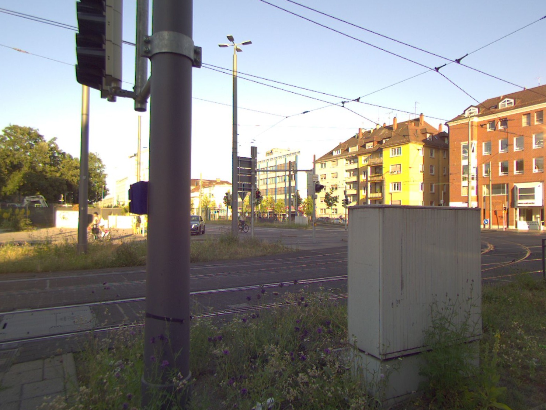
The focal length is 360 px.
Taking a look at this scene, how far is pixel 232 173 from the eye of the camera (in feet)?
90.2

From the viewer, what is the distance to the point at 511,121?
54514 millimetres

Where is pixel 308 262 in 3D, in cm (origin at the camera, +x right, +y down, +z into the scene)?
(102, 160, 1063)

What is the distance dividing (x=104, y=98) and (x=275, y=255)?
962 centimetres

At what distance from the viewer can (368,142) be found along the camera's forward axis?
80002 mm

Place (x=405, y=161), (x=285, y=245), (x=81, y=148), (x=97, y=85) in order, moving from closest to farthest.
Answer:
(x=97, y=85) < (x=81, y=148) < (x=285, y=245) < (x=405, y=161)

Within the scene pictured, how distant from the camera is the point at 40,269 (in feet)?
28.5

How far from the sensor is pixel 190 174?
6.88ft

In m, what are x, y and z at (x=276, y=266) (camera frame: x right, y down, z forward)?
(0.08, 1.58, 9.71)

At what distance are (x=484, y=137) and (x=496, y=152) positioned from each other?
3.10 m

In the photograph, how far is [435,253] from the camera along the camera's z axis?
9.52 feet

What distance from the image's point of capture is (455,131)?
6056 cm

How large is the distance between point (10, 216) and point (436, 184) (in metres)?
69.0

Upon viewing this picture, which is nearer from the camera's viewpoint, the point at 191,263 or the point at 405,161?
the point at 191,263

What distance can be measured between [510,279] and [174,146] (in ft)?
26.7

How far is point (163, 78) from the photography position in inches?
83.5

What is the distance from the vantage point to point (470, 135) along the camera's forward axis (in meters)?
58.5

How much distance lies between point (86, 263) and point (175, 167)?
8588 mm

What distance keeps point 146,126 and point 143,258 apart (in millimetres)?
9033

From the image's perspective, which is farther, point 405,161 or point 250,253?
point 405,161

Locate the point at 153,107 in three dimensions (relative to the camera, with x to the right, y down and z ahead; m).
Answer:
(-0.69, -0.54, 2.08)

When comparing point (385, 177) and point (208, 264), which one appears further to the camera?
point (385, 177)

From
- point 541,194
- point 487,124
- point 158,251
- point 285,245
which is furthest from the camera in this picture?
point 487,124
